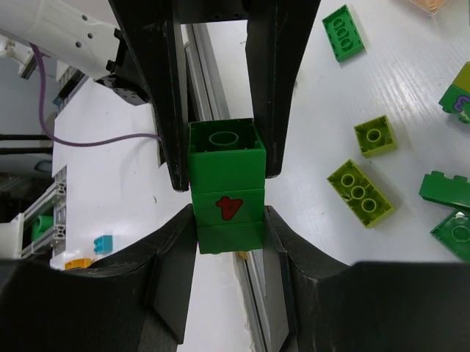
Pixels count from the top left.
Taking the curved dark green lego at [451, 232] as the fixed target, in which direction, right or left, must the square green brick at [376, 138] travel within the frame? right
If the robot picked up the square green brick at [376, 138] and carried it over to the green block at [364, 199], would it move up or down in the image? down
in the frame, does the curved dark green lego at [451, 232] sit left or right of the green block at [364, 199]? right
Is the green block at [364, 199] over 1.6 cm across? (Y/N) Y
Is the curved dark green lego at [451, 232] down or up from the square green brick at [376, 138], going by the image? down
